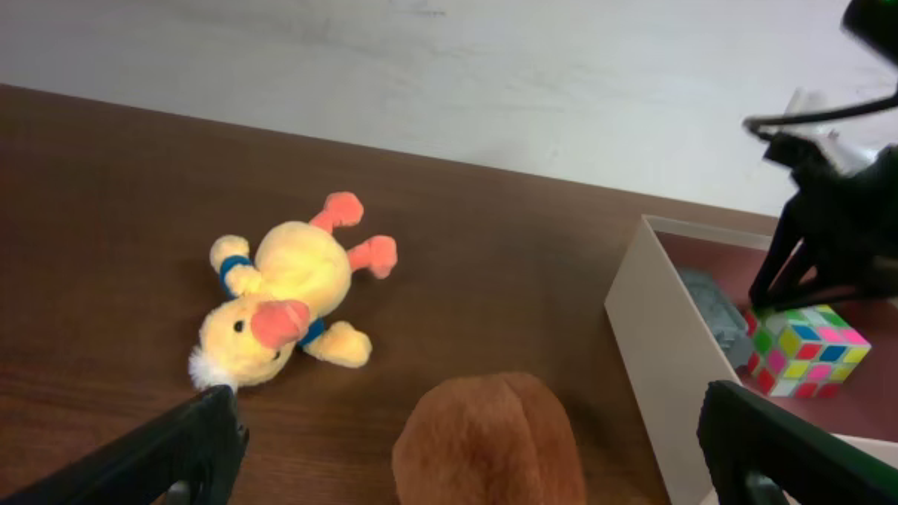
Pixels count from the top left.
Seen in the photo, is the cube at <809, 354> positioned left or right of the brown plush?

Right

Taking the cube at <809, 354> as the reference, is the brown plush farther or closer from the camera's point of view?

Closer

